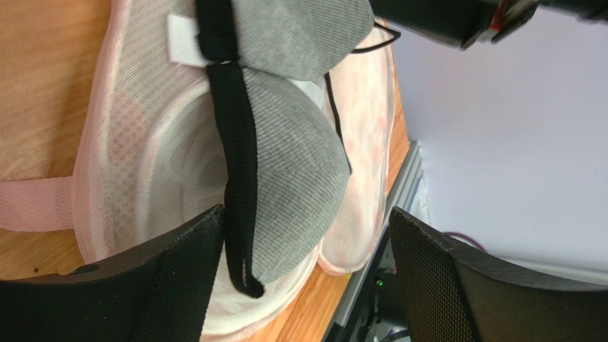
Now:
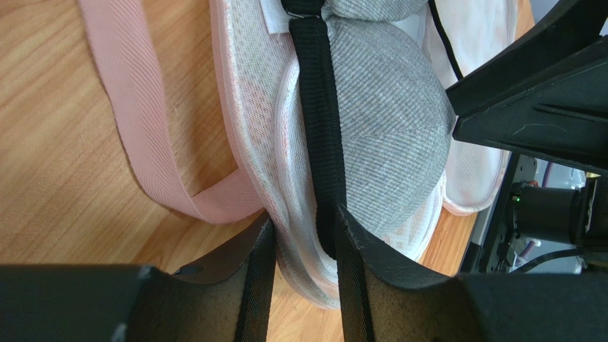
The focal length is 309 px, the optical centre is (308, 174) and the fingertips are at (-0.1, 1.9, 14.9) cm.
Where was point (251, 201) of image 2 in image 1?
[53, 218]
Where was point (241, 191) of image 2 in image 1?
[46, 202]
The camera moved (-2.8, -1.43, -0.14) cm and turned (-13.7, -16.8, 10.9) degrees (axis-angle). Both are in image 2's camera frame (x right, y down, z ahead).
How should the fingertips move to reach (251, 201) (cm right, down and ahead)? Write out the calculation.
Match in image 1: (53, 218)
Lens distortion: small
Corrected for the turn = (53, 218) rotated by (13.7, 16.8, -10.9) degrees = (185, 174)
Parallax in x = 185 − 251 = -66 px
Pixels from centre = 185 − 308 = -123 px
Depth = (focal length × move right − pixels from centre × move ahead) / parallax = (309 × (-2.8) − (-123) × (-0.14)) / (-66) = (-865.2 − 17.22) / (-66) = -882.42 / (-66) = 13.4 cm
Right of the camera = (x − centre x) × depth / focal length = (251 − 308) × 13.4 / 309 = -2.5 cm
Down from the camera = (y − centre y) × depth / focal length = (201 − 174) × 13.4 / 309 = 1.2 cm
From the fingertips = (right, down, depth) − fingertips = (-2.5, 1.2, 13.4) − (-0.1, 1.9, 14.9) = (-2.4, -0.7, -1.5) cm
Between the fingers? maybe
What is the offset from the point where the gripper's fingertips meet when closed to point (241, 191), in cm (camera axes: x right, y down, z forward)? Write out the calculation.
Match in image 1: (46, 202)
Lens distortion: small
Corrected for the turn = (46, 202) rotated by (13.7, 16.8, -10.9) degrees = (176, 162)
Parallax in x = 176 − 241 = -65 px
Pixels from centre = 176 − 308 = -132 px
Depth = (focal length × move right − pixels from centre × move ahead) / parallax = (309 × (-2.8) − (-132) × (-0.14)) / (-65) = (-865.2 − 18.48) / (-65) = -883.68 / (-65) = 13.6 cm
Right of the camera = (x − centre x) × depth / focal length = (241 − 308) × 13.6 / 309 = -2.9 cm
Down from the camera = (y − centre y) × depth / focal length = (191 − 174) × 13.6 / 309 = 0.7 cm
From the fingertips = (right, down, depth) − fingertips = (-2.9, 0.7, 13.6) − (-0.1, 1.9, 14.9) = (-2.8, -1.2, -1.3) cm
Between the fingers? maybe
